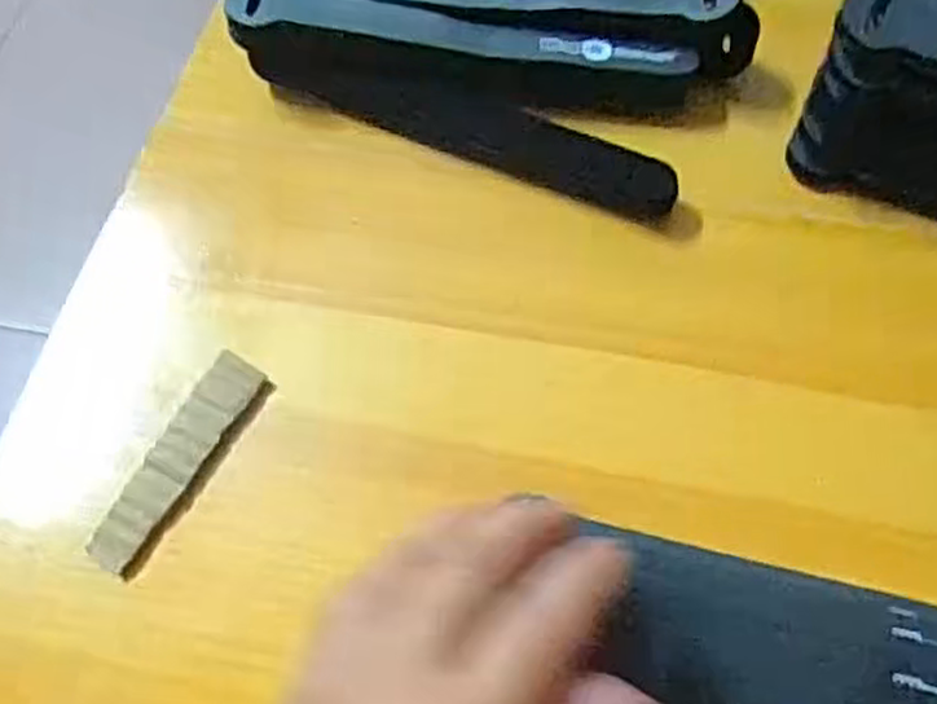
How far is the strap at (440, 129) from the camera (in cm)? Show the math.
Edge pixels: (254, 51), (677, 200)
Actual size ≈ 19.5 cm
Size in the image = √((677 - 254)² + (200 - 51)²) = 448 px
Focal length ≈ 900 px
Depth = focal length · actual size / size in the image = 900 · 19.5 / 448 = 39.2 cm
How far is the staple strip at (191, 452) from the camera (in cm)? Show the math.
Edge pixels: (251, 364), (101, 569)
Actual size ≈ 9.3 cm
Size in the image = √((251 - 101)² + (569 - 364)²) = 254 px
Depth = focal length · actual size / size in the image = 900 · 9.3 / 254 = 33.0 cm
